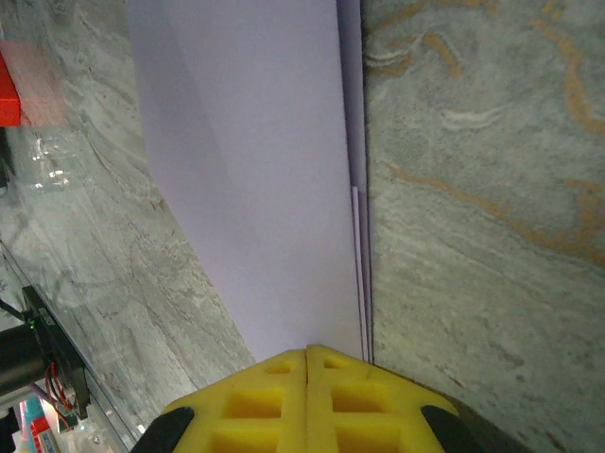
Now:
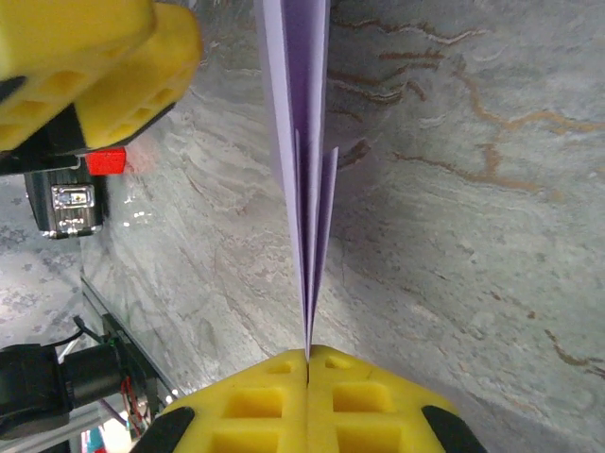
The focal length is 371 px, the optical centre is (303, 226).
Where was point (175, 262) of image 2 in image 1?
[88, 250]
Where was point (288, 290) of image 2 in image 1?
[221, 324]
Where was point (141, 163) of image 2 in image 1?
[37, 116]
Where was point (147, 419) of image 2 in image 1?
[77, 409]
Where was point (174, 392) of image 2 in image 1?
[103, 388]
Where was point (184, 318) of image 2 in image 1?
[104, 316]
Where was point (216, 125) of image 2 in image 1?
[118, 77]
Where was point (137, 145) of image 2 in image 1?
[30, 91]
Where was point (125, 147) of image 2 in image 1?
[18, 92]
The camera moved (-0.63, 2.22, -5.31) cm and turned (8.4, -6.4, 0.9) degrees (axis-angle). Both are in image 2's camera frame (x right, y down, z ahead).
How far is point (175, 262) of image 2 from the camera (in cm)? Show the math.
Match in image 1: (88, 250)
Lens distortion: small
Corrected for the turn = (88, 250) rotated by (-8.4, 6.4, -0.9) degrees = (137, 306)
Disparity in y = 306 - 262 = 44 px
Pixels from centre = 306 - 226 = 80 px
Depth = (focal length * move down - pixels from centre * move ahead) / disparity = (371 * 2.22 - 80 * (-5.31)) / 44 = (823.62 - (-424.8)) / 44 = 1248.42 / 44 = 28.4 cm
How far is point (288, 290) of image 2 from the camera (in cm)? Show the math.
Match in image 1: (221, 324)
Lens distortion: small
Corrected for the turn = (221, 324) rotated by (-8.4, 6.4, -0.9) degrees = (263, 384)
Disparity in y = 384 - 290 = 94 px
Pixels from centre = 384 - 226 = 158 px
Depth = (focal length * move down - pixels from centre * move ahead) / disparity = (371 * 2.22 - 158 * (-5.31)) / 94 = (823.62 - (-838.98)) / 94 = 1662.6 / 94 = 17.7 cm
